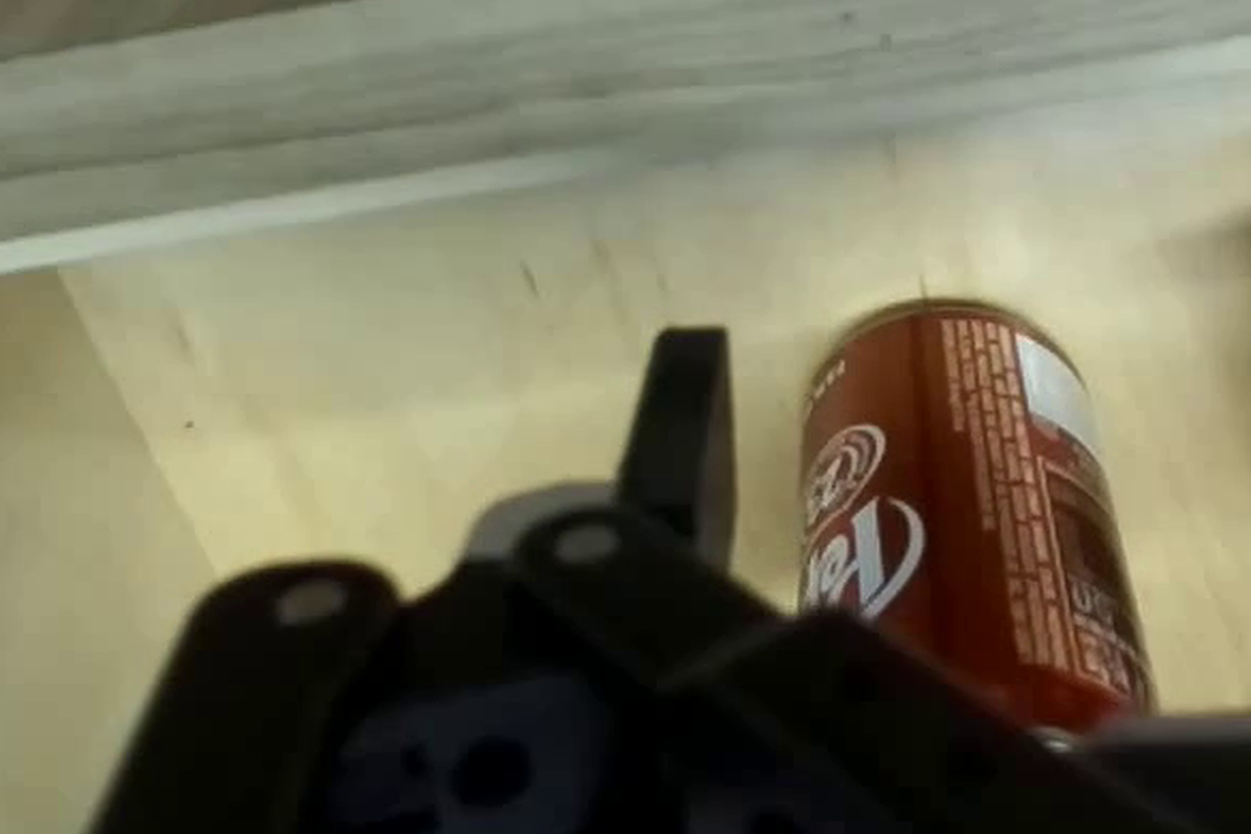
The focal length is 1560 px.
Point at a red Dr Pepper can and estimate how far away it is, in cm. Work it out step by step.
Position in the image: (963, 539)
Edge pixels: (805, 560), (1106, 493)
Size in the image = sqrt((1106 - 805)^2 + (560 - 493)^2) = 308 px
Real size ≈ 5.2 cm
Distance from the camera = focal length * real size / size in the image = 1560 * 5.2 / 308 = 26.3 cm
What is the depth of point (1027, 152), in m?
0.28
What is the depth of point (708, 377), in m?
0.14
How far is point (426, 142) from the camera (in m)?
0.16
